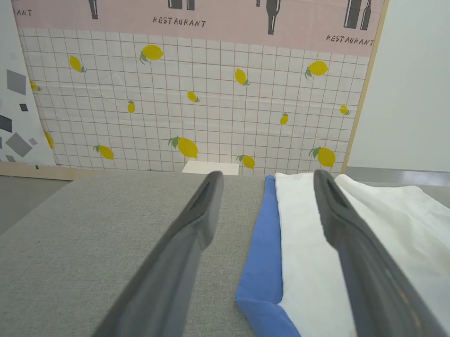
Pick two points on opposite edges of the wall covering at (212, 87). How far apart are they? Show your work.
Real size ≈ 126.2 cm
Edges: (32, 87), (361, 87)
Apparent size = 361 - 32 = 329 px
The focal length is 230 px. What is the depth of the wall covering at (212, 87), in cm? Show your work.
Depth = focal length × real size / apparent size = 230 × 126.2 / 329 = 88.2 cm
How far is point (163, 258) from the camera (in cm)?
6.5
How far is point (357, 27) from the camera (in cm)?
78.9
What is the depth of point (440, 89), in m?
1.045
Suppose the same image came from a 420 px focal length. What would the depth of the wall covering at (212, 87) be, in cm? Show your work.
Depth = focal length × real size / apparent size = 420 × 126.2 / 329 = 161.1 cm
